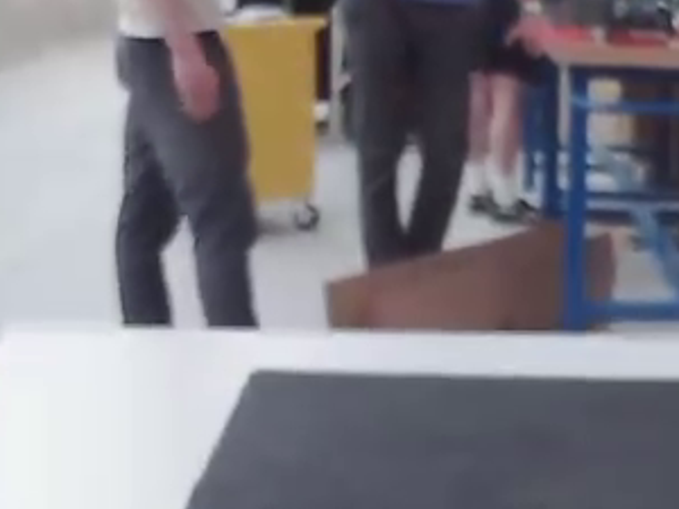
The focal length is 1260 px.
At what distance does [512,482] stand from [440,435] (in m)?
0.098

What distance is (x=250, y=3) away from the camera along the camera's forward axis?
694.8 centimetres

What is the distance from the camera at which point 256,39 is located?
4.550m

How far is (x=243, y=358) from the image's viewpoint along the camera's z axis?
3.428ft

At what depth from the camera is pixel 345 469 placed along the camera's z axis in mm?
811

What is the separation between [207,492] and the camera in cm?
77.2

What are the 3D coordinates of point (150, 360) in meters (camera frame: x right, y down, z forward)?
(-0.159, 0.088, 1.040)

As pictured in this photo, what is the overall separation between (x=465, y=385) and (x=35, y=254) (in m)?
3.631

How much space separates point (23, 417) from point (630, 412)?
45.4 cm

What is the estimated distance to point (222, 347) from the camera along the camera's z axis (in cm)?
107.4

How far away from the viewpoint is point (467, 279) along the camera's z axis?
2913 mm

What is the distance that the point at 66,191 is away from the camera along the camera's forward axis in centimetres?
554.4

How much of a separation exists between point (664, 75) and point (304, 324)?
1258 mm

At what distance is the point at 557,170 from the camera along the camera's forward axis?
4.642m

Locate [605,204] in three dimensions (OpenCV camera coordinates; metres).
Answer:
(0.925, -0.177, 4.294)

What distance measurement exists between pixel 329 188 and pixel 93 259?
1.338 meters

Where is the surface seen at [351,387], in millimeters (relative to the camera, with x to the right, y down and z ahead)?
(9, 103, 968)

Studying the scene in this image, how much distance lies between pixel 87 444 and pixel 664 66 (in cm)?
215.2
